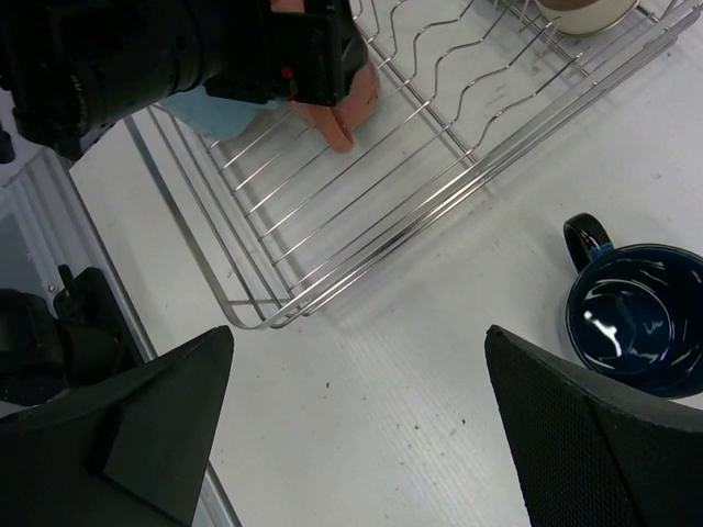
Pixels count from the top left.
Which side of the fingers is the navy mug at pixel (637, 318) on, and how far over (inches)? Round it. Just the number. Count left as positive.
-8
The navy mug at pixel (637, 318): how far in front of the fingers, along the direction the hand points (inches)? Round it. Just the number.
4
